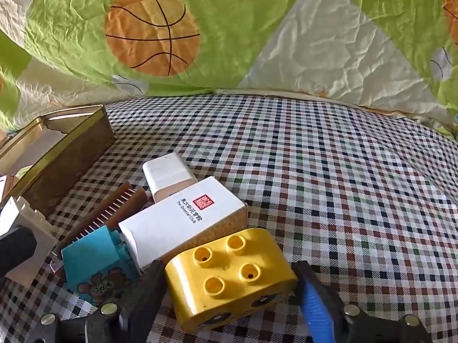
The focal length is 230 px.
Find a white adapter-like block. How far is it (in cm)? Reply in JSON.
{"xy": [168, 175], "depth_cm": 17.4}
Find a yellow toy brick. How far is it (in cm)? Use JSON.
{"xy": [231, 277], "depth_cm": 9.1}
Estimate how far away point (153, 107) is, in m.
0.324
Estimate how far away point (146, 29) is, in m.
0.240
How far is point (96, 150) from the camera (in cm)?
23.3
